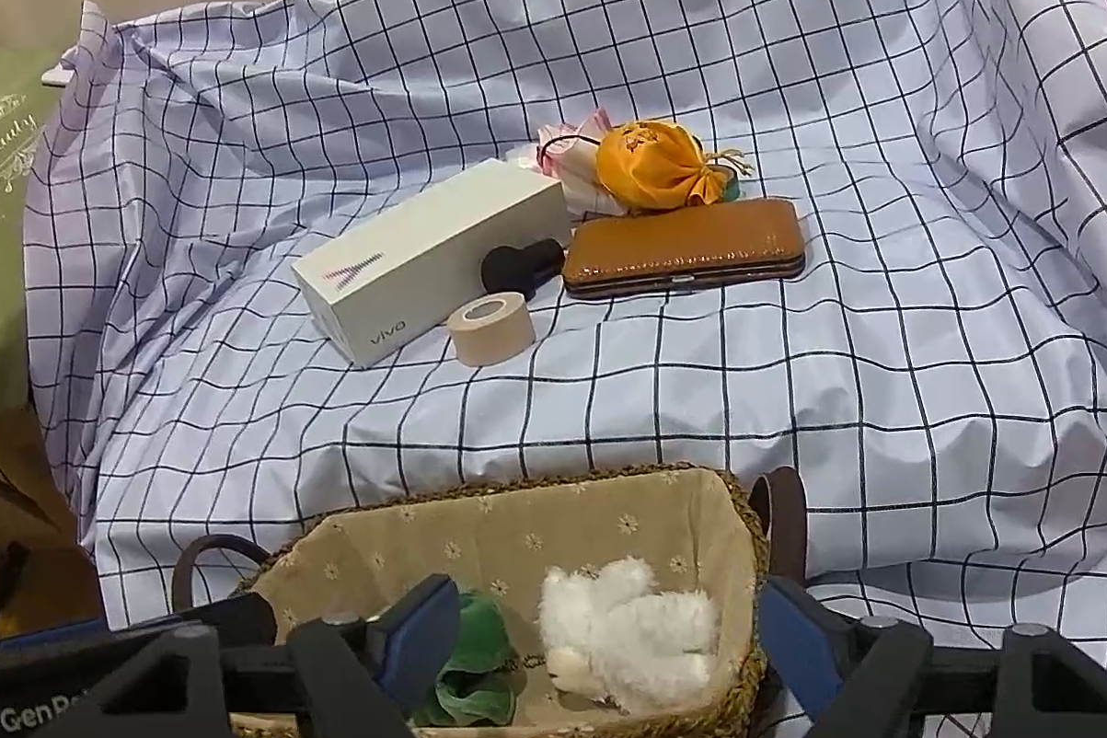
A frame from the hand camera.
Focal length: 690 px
Operator: Now find how far the orange drawstring pouch at pixel column 656, row 165 is from the woven basket at pixel column 504, row 491. In cm, please.
Robot: Just about 24.2cm.
Operator: Distance of the white fluffy plush from the lens (cm)?
Robot: Looks like 26.9cm.
Operator: From the image, estimate how long the brown case really is. In cm, please.
Robot: Estimated 15.2cm.
Operator: Give the depth of the woven basket relative to the camera. In cm, please.
Robot: Estimated at 35.3cm.
Operator: At what distance from the camera does the orange drawstring pouch appear (cm)?
Robot: Roughly 44.1cm from the viewpoint.
Operator: I need the actual distance from the white phone box at pixel column 431, row 257 to the brown case at pixel column 684, row 247, not the on-screen one. In cm, please.
Robot: About 16.0cm apart.
